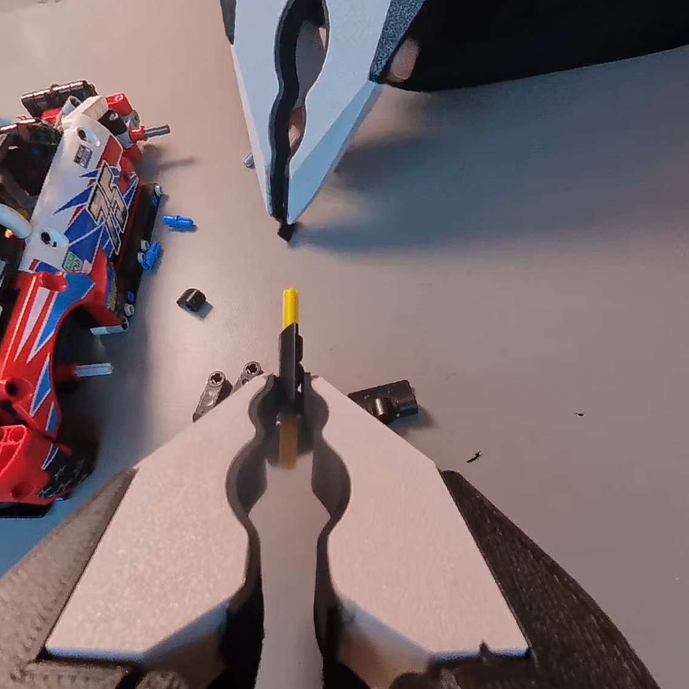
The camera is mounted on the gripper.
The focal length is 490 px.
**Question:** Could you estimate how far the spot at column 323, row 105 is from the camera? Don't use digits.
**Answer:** two hundred six millimetres

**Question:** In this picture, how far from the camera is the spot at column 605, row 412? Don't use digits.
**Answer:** one hundred seventy-three millimetres

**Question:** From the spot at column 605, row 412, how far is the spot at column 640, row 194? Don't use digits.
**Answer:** one hundred one millimetres

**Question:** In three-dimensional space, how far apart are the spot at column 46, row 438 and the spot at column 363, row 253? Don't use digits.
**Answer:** one hundred fifty-one millimetres

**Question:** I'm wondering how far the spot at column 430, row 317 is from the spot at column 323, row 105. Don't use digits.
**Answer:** ninety-one millimetres

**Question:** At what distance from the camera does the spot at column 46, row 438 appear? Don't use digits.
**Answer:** one hundred sixty-three millimetres

